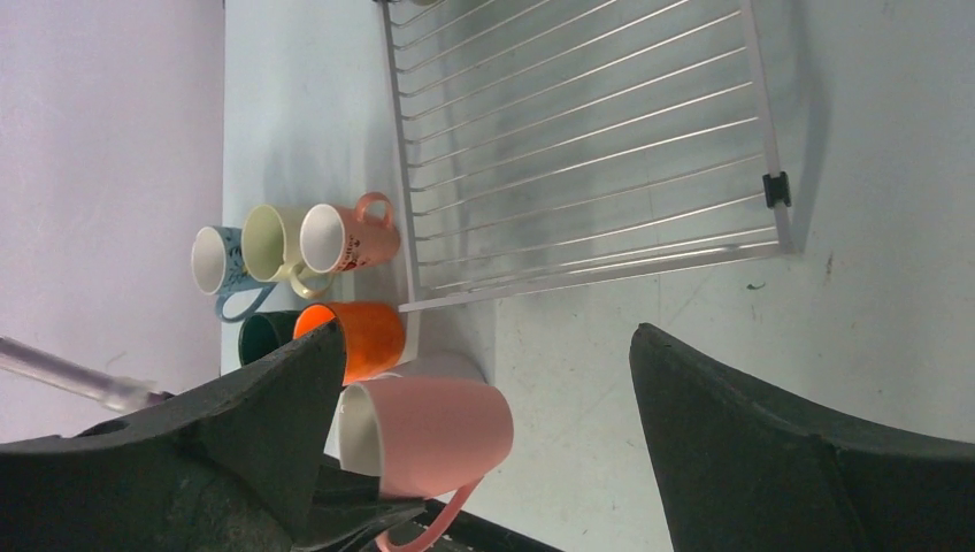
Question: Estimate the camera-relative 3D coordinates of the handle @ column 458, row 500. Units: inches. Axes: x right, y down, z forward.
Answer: (-0.9, 6.1, 13.5)

